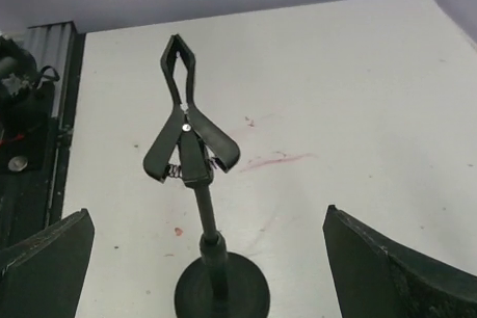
> Robot self-check: advance 130 mm in gripper direction; still short of the small tripod stand @ column 222, row 292?
(1) Yes
(2) No
2
